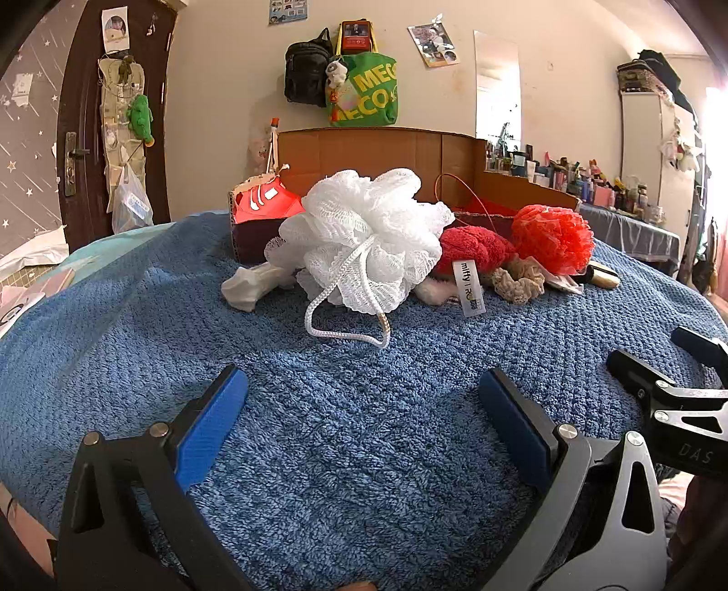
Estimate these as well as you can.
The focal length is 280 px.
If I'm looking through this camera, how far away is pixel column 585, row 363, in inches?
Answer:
Roughly 4.3 inches from the viewpoint.
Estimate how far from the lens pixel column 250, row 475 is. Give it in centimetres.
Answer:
About 6.8 centimetres from the camera.
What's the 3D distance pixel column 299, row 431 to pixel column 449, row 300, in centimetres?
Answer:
It's about 12.3 centimetres.
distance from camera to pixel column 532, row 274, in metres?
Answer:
Looks like 0.172 metres.
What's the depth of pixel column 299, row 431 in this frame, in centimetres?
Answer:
Roughly 8.6 centimetres from the viewpoint.
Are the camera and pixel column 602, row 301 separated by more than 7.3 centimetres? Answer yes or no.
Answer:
Yes
